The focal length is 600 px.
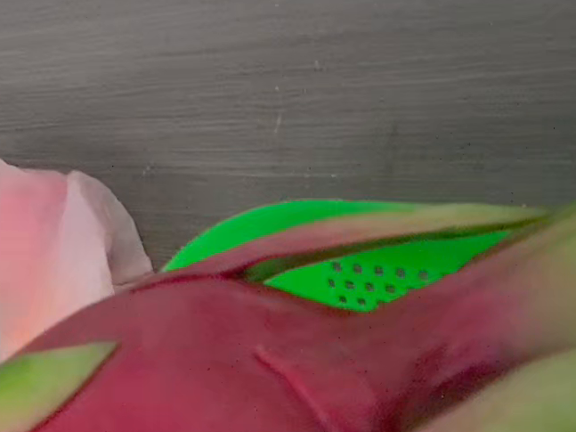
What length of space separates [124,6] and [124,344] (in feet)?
1.341

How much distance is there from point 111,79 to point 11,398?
37.8cm

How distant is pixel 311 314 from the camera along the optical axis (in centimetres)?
8.0

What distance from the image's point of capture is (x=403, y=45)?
0.369m

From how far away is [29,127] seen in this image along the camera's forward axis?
1.368 feet

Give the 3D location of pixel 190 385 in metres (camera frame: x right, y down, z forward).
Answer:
(-0.012, 0.018, 0.067)

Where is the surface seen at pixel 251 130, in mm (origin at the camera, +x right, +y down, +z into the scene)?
(-26, -45, 371)

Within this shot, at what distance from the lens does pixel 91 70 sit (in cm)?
42.2

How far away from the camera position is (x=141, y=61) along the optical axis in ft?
1.354

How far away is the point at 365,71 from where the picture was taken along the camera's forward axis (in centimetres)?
36.8

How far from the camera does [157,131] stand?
15.27 inches

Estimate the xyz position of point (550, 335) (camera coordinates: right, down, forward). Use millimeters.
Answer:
(30, 14, 81)

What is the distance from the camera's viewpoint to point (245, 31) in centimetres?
40.0

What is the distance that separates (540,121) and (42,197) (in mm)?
241

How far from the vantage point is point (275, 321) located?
0.253 ft
